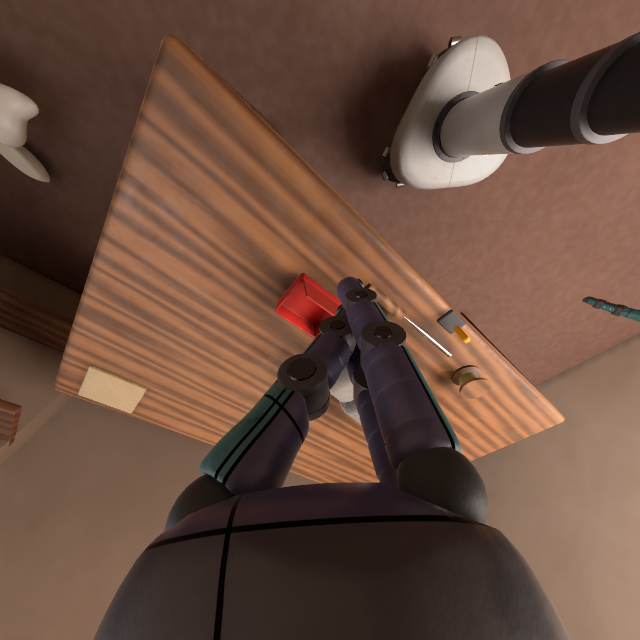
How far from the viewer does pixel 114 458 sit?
4.164ft

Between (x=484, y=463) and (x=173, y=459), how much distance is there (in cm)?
232.8

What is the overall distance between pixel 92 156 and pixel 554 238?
2.30m

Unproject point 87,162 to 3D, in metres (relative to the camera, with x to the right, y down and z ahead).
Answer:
(-1.036, -0.702, 1.042)

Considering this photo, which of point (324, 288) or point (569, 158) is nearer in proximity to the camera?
point (324, 288)

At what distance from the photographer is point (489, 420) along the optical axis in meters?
0.92

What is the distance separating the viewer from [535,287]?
142.4cm

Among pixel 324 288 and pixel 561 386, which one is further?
pixel 561 386

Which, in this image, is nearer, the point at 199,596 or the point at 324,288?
the point at 199,596

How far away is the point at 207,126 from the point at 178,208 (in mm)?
161

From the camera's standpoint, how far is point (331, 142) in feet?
3.33

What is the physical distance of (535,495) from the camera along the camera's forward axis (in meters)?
1.61

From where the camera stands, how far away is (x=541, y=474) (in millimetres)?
1641

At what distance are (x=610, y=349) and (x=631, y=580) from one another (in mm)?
1337

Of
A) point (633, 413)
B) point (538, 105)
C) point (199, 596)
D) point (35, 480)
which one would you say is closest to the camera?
point (199, 596)

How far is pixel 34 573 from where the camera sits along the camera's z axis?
2.990 ft

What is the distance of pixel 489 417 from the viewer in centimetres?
90.8

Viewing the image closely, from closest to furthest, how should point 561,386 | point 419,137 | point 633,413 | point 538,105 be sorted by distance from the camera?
point 538,105, point 419,137, point 633,413, point 561,386

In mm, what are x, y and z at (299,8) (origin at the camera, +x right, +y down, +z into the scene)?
(-71, -1076, 807)

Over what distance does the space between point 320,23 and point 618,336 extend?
8.345 ft

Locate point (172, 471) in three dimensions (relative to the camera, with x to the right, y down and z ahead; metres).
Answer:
(-0.881, 0.905, 1.396)

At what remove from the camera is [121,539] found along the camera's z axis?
110.5 cm

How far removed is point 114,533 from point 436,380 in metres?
1.61
